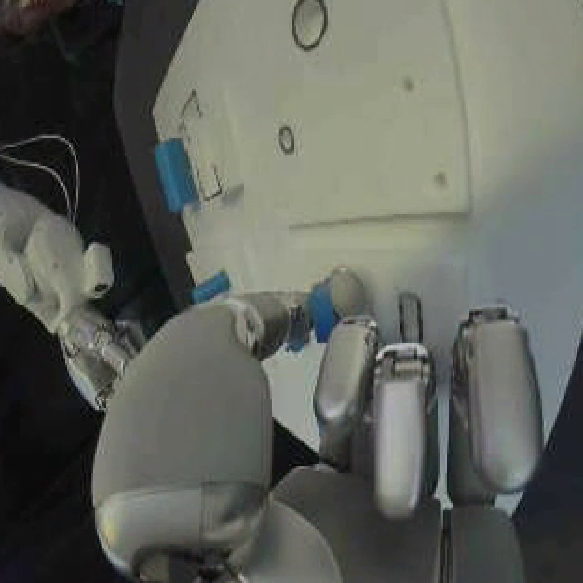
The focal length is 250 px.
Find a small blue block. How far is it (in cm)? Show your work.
Pixel: (174, 166)
Edges: (167, 142), (184, 207)
Size in the image = sqrt((184 - 167)^2 + (207 - 142)^2) = 67 px
True size: about 5.8 cm
Distance from the camera = focal length * true size / size in the image = 250 * 5.8 / 67 = 21.6 cm
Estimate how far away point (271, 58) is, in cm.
10.7
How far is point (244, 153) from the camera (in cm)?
16.2
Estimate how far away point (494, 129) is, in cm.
6.3
